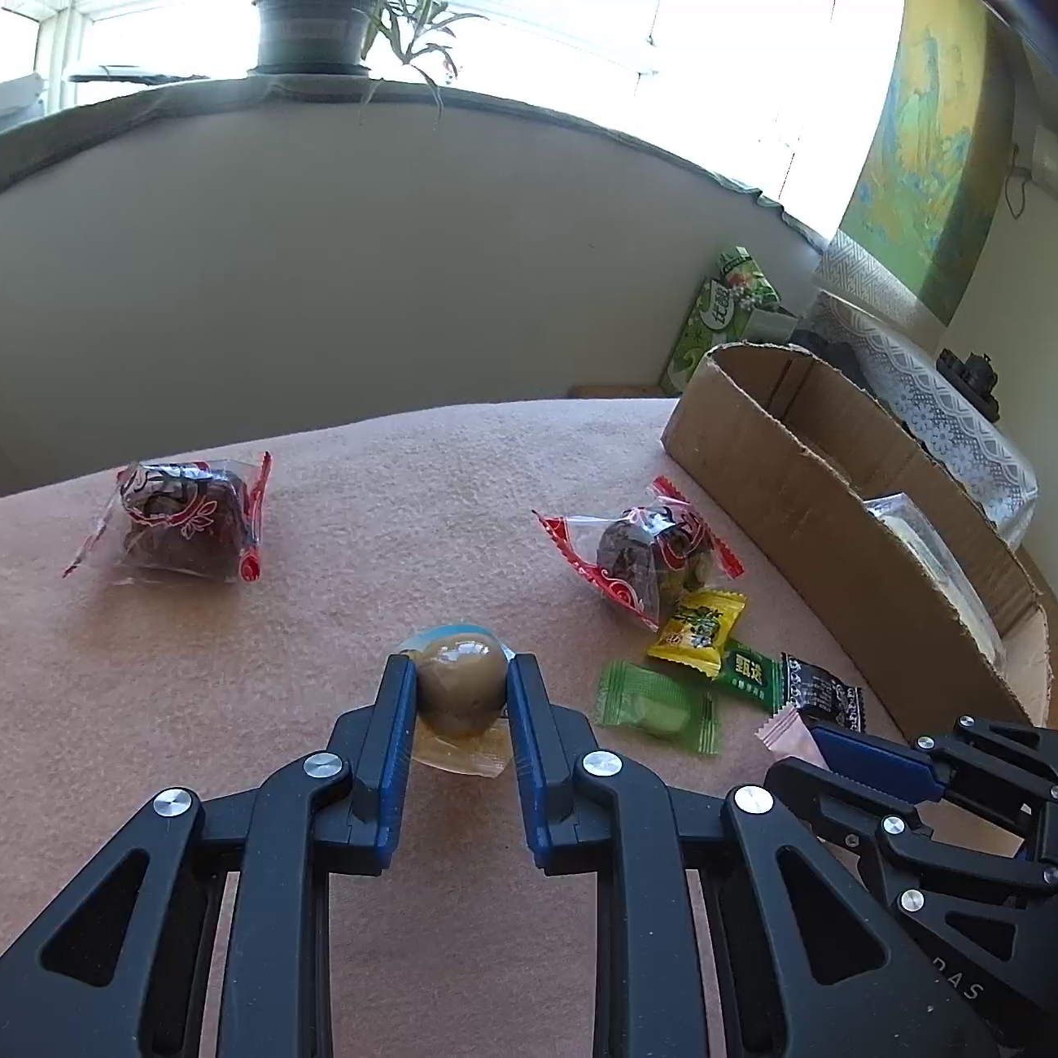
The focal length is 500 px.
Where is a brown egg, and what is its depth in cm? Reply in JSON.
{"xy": [464, 666], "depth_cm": 11.8}
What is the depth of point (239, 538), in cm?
14.6
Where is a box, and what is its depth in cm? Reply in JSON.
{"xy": [767, 427], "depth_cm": 18.5}
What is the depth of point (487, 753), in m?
0.122
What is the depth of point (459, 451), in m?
0.223
